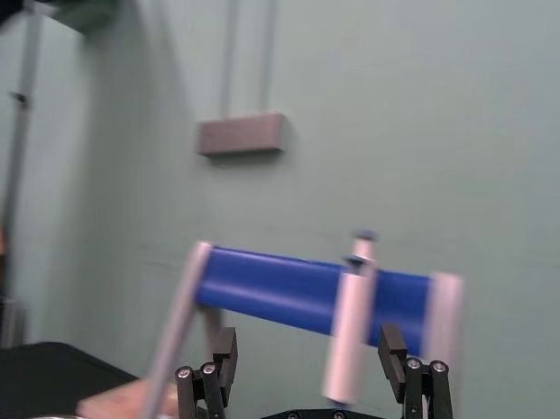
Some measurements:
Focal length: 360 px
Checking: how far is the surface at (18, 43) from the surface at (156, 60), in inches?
The distance separating the surface at (18, 43) and the surface at (156, 60) is roughly 47.7 inches.

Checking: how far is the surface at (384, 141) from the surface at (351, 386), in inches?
The distance separating the surface at (384, 141) and the surface at (351, 386) is roughly 22.0 inches.

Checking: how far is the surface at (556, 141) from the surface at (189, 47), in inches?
The distance separating the surface at (556, 141) and the surface at (189, 47) is roughly 38.8 inches.

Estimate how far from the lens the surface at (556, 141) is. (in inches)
Relative to the camera, the surface at (556, 141) sits at a depth of 22.5 inches.

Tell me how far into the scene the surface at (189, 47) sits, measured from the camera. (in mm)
The surface at (189, 47) is at a depth of 1102 millimeters.

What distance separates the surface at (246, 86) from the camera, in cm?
In this image, the depth of the surface at (246, 86) is roughly 95.9 centimeters.

